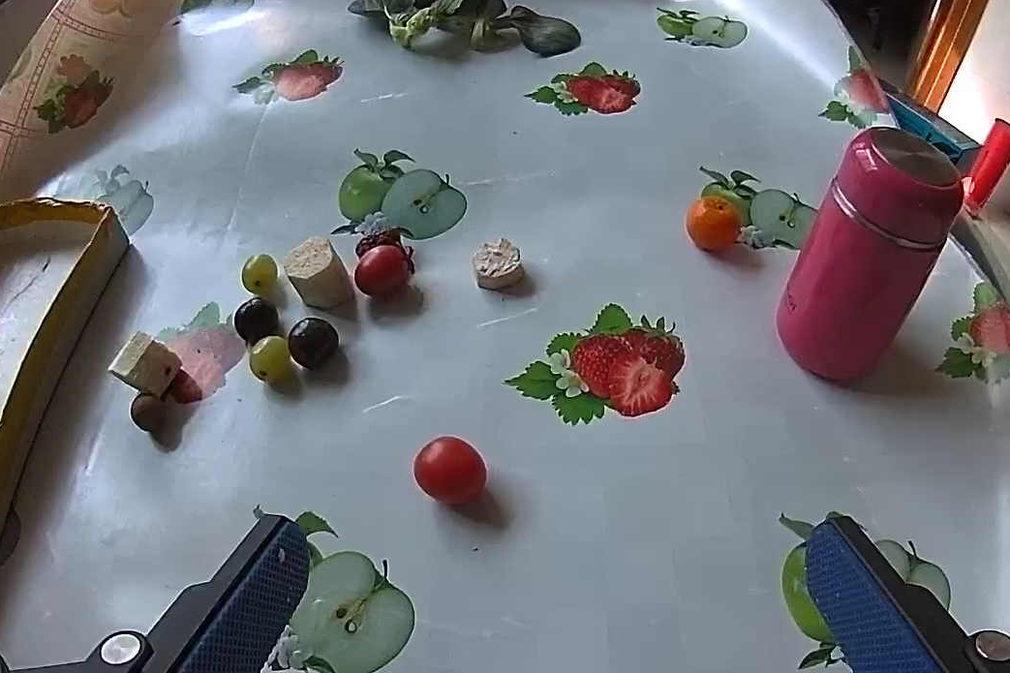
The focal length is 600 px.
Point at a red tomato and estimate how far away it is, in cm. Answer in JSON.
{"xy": [450, 470], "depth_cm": 25.8}
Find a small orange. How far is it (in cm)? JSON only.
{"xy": [714, 221], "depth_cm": 36.2}
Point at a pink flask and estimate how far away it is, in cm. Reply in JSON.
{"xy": [870, 252], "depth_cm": 25.1}
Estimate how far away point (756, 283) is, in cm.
36.2
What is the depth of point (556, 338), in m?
0.33
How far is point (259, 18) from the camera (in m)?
0.47
